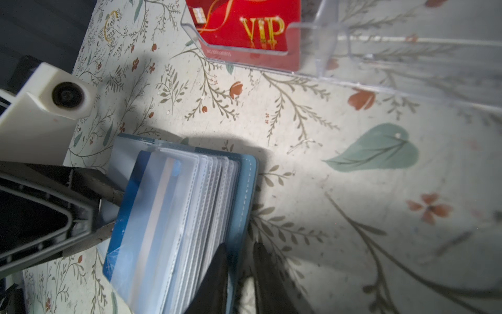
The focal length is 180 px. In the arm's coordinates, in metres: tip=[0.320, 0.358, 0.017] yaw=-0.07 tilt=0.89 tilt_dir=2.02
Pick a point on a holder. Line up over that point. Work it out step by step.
Holder: pixel (246, 185)
Going straight down, the gripper lands at: (239, 253)
Offset right in the picture ≈ 0.005 m
Offset up in the picture ≈ 0.033 m
Picture right, in the arm's axes = (cos(yaw), sin(yaw)) = (cos(-0.07), sin(-0.07)) = (0.998, -0.070)
Picture up, in the arm's axes = (-sin(yaw), cos(yaw)) = (0.070, 0.998)
Move = offset right * picture right + offset up * picture up = 0.005 * (0.998, -0.070) + 0.033 * (0.070, 0.998) = (0.007, 0.033) m
Goal = tip + move = (0.320, 0.358) + (0.007, 0.033) = (0.327, 0.391) m
Length of the move = sqrt(0.007^2 + 0.033^2) = 0.034 m
Lined up to begin with (within 0.02 m)? 0.034 >= 0.02, so no
